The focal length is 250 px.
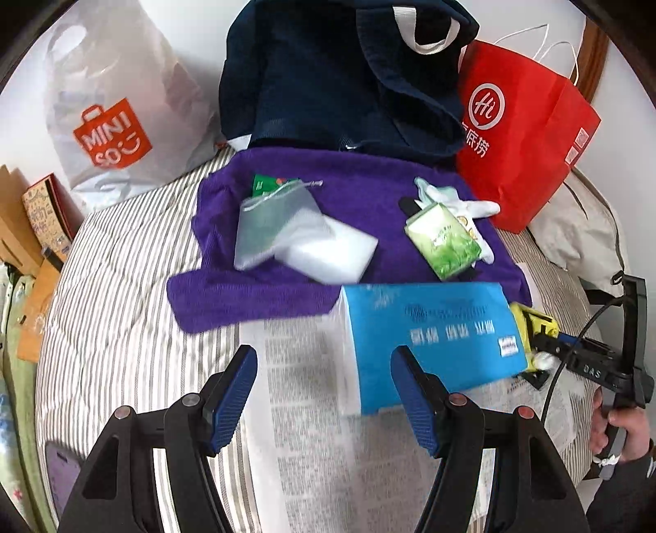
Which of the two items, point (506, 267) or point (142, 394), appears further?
point (506, 267)

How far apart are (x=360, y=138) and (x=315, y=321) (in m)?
0.269

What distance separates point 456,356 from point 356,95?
371mm

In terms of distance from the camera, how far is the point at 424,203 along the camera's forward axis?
0.964ft

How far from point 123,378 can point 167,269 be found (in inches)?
4.74

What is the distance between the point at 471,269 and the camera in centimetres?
25.1

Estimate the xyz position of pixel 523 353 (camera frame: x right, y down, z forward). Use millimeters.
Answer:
(169, 58, 159)

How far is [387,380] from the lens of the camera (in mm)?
139

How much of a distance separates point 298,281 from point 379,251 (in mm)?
94

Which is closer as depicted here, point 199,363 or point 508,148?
point 199,363

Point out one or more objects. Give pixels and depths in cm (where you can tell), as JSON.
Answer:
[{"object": "purple towel", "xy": [254, 295], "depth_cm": 18.4}, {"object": "striped bedcover", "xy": [123, 287], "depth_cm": 20.7}, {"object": "mesh pouch", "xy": [275, 230]}, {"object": "white sponge", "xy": [332, 254], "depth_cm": 20.6}, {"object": "newspaper", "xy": [312, 410], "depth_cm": 17.6}, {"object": "green tissue packet", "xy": [443, 242], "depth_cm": 23.9}]

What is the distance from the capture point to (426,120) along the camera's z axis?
29.5cm

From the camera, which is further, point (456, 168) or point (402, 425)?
point (456, 168)

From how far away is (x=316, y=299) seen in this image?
196mm

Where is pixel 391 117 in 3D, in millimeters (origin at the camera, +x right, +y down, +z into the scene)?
(104, -258, 315)

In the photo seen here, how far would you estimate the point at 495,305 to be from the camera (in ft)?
0.578

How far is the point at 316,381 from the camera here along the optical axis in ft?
0.623

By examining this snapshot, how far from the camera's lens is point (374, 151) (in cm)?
30.9
